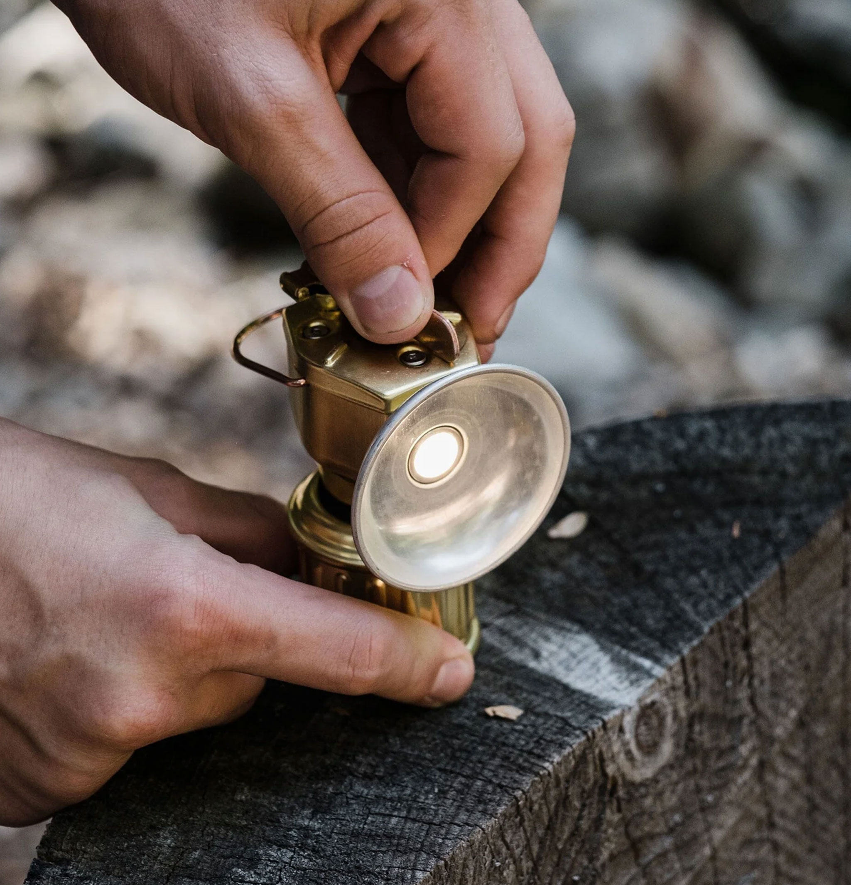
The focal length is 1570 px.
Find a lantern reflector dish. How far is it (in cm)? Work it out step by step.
Pixel: (460, 477)
Edge pixels: (373, 573), (547, 382)
Size in pixels = sqrt((547 - 373)^2 + (573 - 382)^2) = 258 px
True size: about 5.4 cm
Distance from the camera = focal length * true size / size in pixels = 1570 * 5.4 / 258 = 32.9 cm
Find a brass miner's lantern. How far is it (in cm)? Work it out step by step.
Pixel: (411, 458)
Edge pixels: (300, 269), (478, 643)
Size in pixels = sqrt((478 - 300)^2 + (643 - 269)^2) = 414 px
True size: about 8.6 cm
Distance from the camera = focal length * true size / size in pixels = 1570 * 8.6 / 414 = 32.6 cm
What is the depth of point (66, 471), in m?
0.33
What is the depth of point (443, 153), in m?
0.33
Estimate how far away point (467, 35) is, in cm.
31.6
